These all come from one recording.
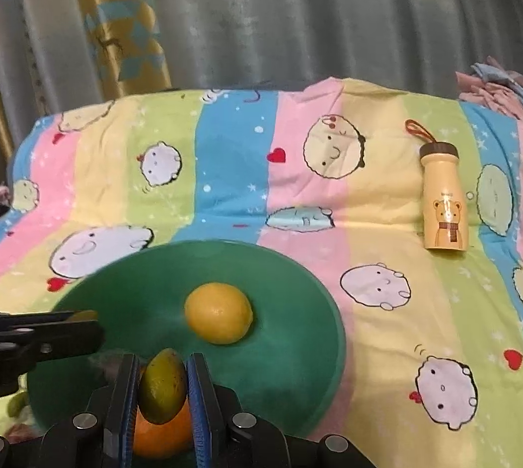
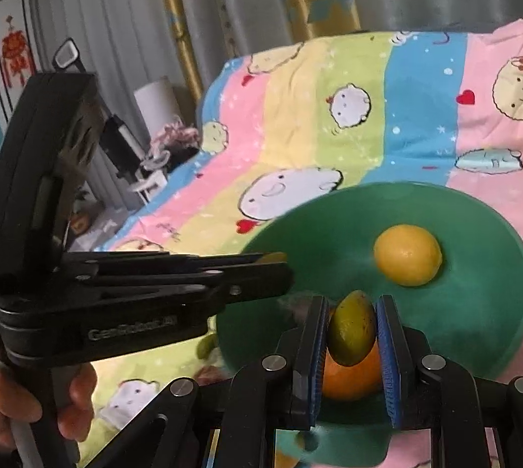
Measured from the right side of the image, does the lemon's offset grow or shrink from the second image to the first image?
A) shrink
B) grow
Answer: B
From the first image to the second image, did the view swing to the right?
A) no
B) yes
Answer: A
